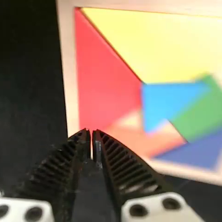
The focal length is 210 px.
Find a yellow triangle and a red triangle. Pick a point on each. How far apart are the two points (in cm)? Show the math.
Yellow triangle: pixel (166, 46), depth: about 11.5 cm
Red triangle: pixel (102, 88), depth: about 13.3 cm
Gap in the image plane: about 4.1 cm
Depth gap = 13.3 - 11.5 = 1.8 cm
Distance = sqrt(gap in the image plane^2 + depth gap^2) = sqrt(4.1^2 + 1.8^2) = 4.5 cm
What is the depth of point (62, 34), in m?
0.12
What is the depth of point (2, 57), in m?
0.14
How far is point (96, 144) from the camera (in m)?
0.12
